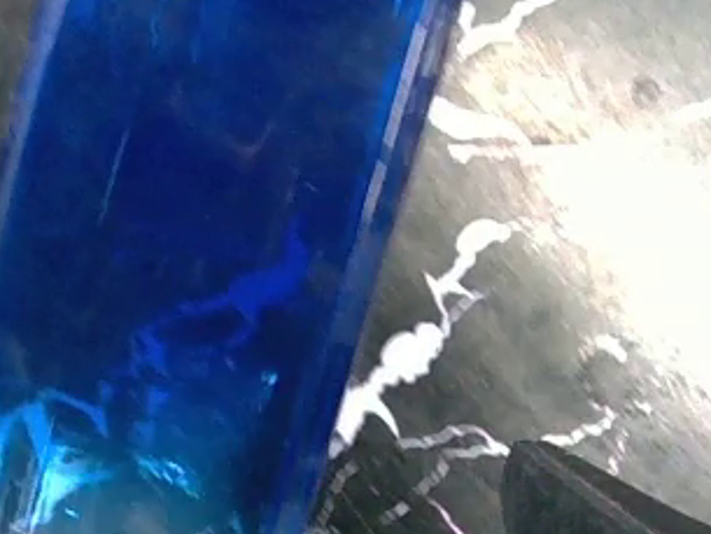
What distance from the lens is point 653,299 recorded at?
0.203 metres

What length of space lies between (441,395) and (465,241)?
1.22 inches

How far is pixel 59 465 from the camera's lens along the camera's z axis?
20.2 cm

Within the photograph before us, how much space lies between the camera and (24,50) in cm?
20.0

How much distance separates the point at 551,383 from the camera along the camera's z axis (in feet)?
0.671

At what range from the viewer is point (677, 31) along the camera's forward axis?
0.654 ft

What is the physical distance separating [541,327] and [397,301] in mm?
29

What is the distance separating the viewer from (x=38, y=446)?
0.658 ft

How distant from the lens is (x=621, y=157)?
0.660ft

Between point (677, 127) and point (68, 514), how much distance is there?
0.144m

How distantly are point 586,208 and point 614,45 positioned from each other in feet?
0.101

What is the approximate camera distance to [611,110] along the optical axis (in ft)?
0.658

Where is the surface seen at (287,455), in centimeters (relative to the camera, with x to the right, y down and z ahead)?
(-1.4, 3.9, 20.4)

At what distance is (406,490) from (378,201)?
59mm

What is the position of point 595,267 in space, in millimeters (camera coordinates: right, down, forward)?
(46, 0, 203)

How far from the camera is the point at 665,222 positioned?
202 mm

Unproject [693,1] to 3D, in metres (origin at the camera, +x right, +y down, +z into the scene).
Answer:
(0.062, -0.049, 0.199)
